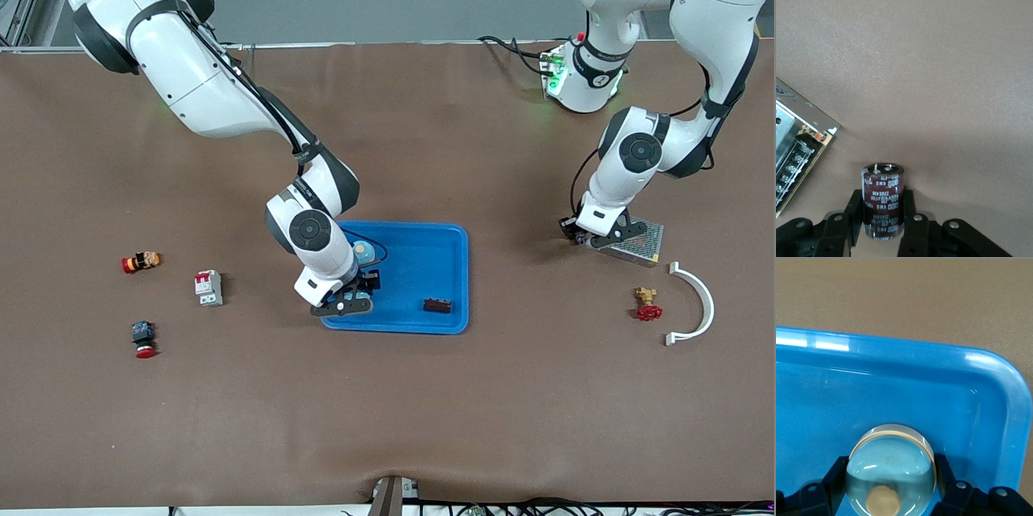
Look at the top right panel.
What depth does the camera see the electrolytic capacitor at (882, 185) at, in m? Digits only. 0.135
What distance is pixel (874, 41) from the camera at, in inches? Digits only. 5.8
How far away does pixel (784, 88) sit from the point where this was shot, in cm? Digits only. 14.5
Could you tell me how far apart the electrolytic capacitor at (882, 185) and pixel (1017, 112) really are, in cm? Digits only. 10.8
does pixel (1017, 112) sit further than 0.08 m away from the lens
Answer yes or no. Yes.
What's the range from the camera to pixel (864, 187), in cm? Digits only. 13.9
